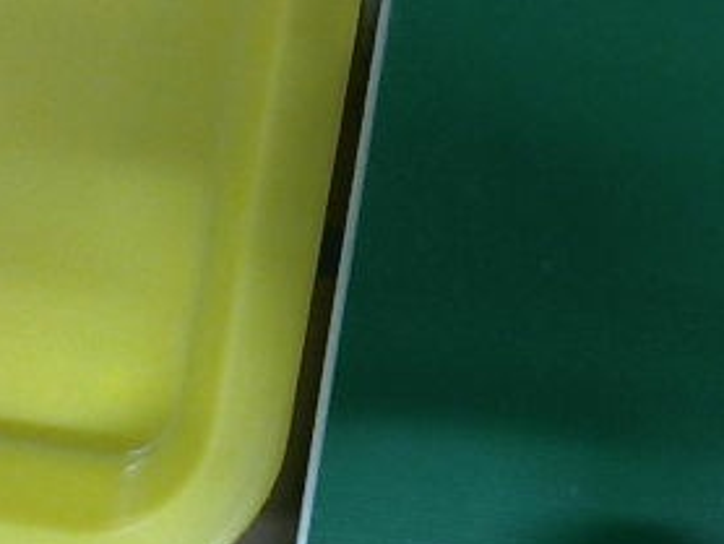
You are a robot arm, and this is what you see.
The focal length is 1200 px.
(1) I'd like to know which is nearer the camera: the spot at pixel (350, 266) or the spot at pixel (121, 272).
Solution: The spot at pixel (350, 266), by the look of it.
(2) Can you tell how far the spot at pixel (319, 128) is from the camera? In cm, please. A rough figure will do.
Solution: 22 cm.
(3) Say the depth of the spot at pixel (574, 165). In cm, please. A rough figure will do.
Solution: The camera is 19 cm from the spot at pixel (574, 165).
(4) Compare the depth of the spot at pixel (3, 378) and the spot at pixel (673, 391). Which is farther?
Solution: The spot at pixel (3, 378) lies farther out.
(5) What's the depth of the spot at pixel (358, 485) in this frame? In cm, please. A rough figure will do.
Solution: Close to 18 cm.
